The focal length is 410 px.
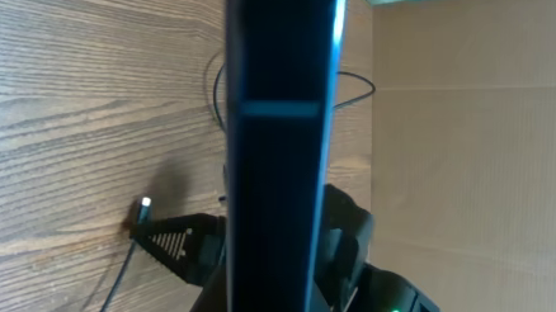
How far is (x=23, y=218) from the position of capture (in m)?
0.34

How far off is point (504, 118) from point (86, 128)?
2.829 ft

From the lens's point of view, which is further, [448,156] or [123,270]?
[448,156]

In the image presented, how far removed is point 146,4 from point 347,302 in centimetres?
36.3

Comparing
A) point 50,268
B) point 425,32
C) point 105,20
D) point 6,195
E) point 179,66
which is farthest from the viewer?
point 425,32

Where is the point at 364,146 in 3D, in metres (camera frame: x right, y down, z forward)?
(0.211, -0.024, 1.029)

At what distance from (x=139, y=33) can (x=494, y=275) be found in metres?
0.92

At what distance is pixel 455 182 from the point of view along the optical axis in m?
0.98

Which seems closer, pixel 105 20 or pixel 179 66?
pixel 105 20

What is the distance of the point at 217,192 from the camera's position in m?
0.56

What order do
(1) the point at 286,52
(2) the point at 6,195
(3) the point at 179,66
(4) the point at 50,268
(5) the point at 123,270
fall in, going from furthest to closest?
1. (3) the point at 179,66
2. (5) the point at 123,270
3. (4) the point at 50,268
4. (2) the point at 6,195
5. (1) the point at 286,52

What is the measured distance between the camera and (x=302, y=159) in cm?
4.8

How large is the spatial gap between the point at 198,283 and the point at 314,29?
1.208ft

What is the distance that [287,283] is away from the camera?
5.7 cm

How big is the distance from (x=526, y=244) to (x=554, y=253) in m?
0.05

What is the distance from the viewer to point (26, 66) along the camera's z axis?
33.2cm

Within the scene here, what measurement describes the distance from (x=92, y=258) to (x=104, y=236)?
24 millimetres

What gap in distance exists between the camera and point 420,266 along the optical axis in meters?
1.04

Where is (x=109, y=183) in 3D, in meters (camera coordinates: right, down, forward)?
(-0.171, 0.028, 0.411)

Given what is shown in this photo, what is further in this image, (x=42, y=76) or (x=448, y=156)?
(x=448, y=156)

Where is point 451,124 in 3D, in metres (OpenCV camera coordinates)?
(0.398, -0.072, 0.976)

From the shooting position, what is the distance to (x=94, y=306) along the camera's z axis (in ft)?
1.33

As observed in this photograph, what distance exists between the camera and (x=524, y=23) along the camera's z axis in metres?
0.89
